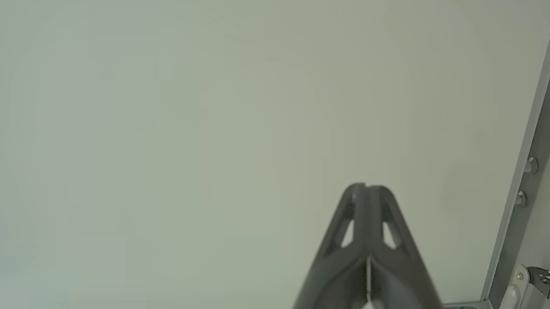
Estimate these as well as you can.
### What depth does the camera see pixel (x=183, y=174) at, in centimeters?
80.4cm

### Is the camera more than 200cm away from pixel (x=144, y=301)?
No

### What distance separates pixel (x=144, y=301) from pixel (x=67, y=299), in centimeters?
17.0cm

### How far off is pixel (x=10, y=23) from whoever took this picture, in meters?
0.686m

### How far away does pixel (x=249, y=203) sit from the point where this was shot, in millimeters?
830mm

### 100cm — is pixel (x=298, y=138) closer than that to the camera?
Yes

